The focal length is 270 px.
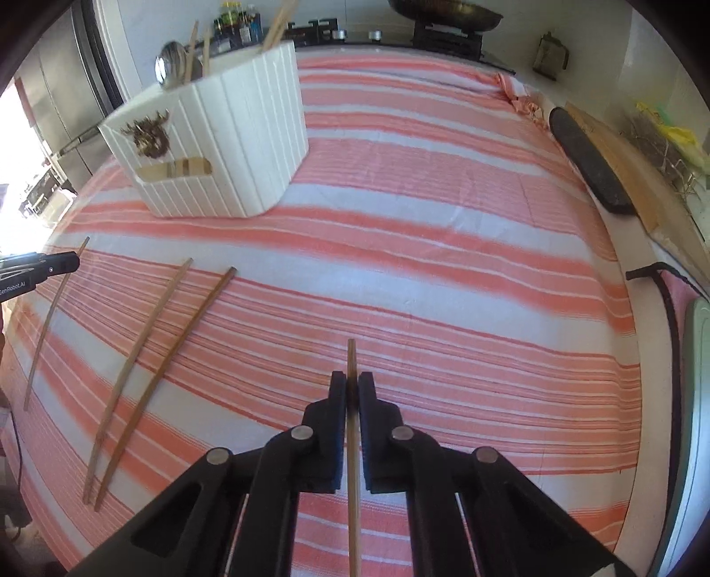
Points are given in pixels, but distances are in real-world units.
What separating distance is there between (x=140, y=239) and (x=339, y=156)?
8.47 inches

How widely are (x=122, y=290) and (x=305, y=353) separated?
18.5 cm

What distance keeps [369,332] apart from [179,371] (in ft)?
0.41

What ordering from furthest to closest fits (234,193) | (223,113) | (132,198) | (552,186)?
(132,198) → (552,186) → (234,193) → (223,113)

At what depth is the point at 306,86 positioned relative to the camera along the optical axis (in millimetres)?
355

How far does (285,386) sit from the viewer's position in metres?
0.15

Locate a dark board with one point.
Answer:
(590,164)

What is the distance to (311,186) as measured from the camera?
21.8 cm

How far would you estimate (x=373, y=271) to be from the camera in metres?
0.18

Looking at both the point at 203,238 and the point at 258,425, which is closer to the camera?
the point at 258,425

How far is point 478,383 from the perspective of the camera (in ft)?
0.46

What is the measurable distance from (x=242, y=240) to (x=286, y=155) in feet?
0.27

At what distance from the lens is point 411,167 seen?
225 mm

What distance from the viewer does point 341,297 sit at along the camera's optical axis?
16.9 cm

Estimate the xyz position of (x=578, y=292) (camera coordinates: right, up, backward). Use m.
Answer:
(0.176, 0.011, -0.156)

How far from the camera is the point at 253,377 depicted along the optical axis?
0.15 metres

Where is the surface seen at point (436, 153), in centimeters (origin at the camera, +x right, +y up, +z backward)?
(8.8, 15.7, -23.8)

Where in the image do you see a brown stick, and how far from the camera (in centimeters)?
(351, 355), 13.5 centimeters
